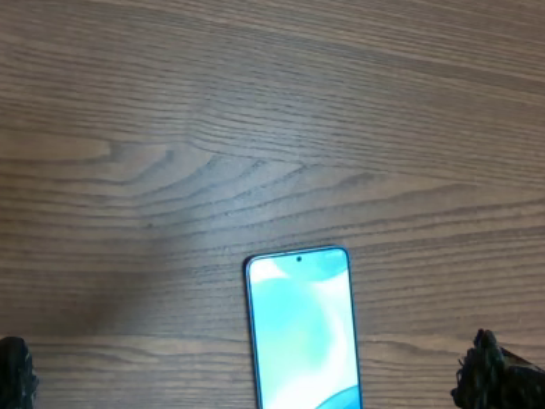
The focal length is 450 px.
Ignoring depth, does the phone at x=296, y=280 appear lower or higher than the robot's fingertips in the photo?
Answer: higher
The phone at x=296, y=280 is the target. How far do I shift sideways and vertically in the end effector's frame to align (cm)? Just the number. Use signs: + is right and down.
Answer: +3, +11
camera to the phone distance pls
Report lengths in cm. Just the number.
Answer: 31
